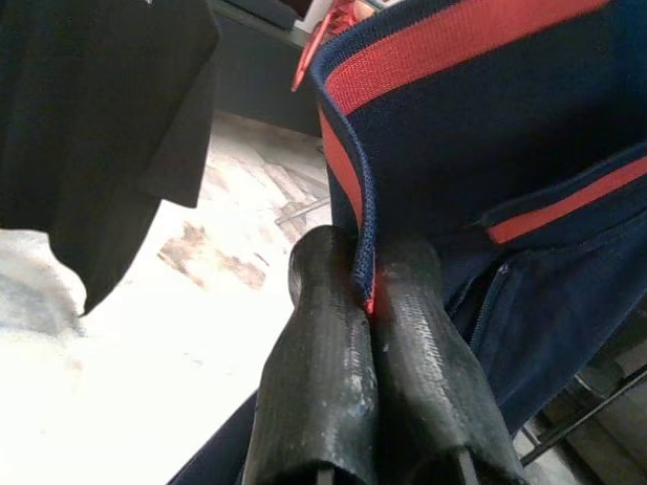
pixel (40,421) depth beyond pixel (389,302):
60.2cm.
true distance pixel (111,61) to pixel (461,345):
64.2cm.
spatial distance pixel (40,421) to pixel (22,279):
30.5cm.
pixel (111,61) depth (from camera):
56.2cm.
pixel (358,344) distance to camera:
6.0cm.
